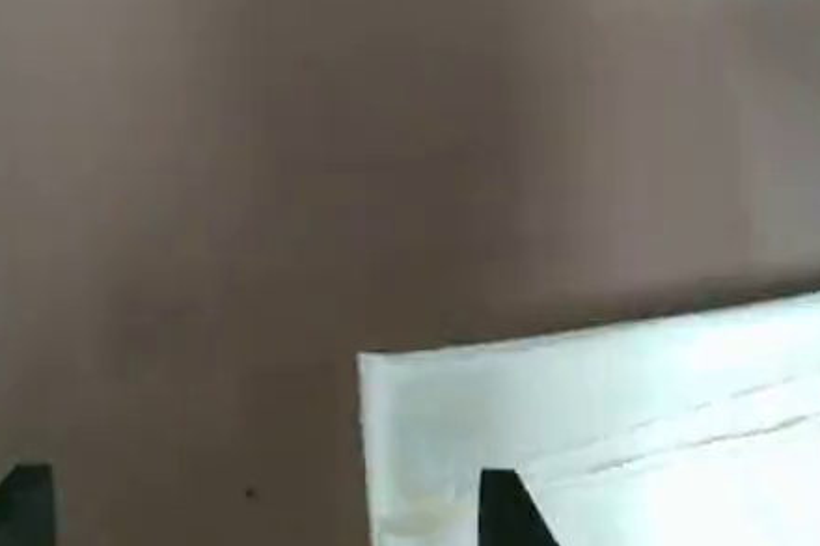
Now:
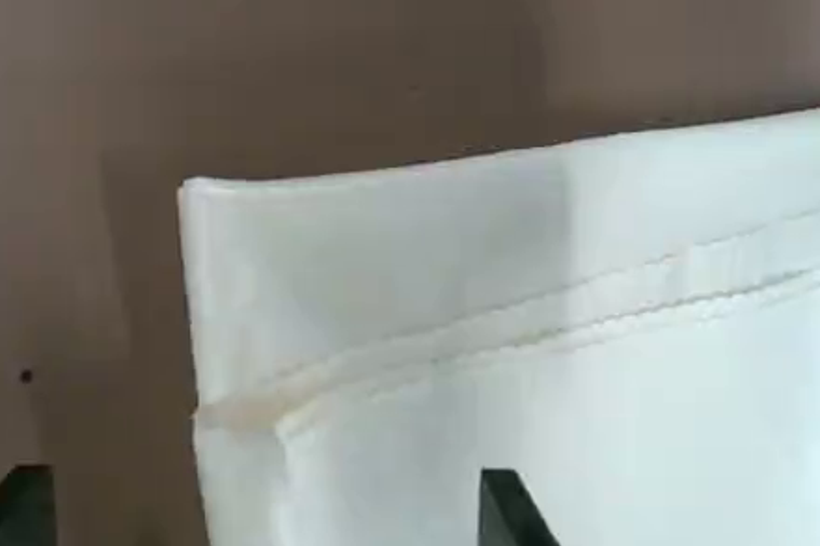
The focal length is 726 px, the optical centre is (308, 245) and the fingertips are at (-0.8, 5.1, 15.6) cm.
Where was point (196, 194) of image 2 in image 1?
[364, 359]
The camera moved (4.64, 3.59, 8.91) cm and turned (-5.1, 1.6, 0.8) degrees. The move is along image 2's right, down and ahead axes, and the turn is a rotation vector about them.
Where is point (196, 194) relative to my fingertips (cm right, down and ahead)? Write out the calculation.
Match in image 1: (364, 359)
Lens distortion: small
With the camera's turn undone = (364, 359) rotated by (5.1, -1.6, -0.8) degrees = (344, 293)
Shift in x = 344 - 196 = 148 px
Pixels from centre = 344 - 308 = 36 px
Depth = (focal length * move right - pixels from centre * move ahead) / shift = (726 * 4.64 - 36 * 8.91) / 148 = (3368.64 - 320.76) / 148 = 3047.88 / 148 = 20.6 cm
Right of the camera = (x - centre x) * depth / focal length = (196 - 308) * 20.6 / 726 = -3.2 cm
Down from the camera = (y - centre y) * depth / focal length = (194 - 245) * 20.6 / 726 = -1.4 cm
Offset = (right, down, depth) - fingertips = (-3.2, -1.4, 20.6) - (-0.8, 5.1, 15.6) = (-2.4, -6.5, 5.0) cm
Is that point where the fingertips would close? no
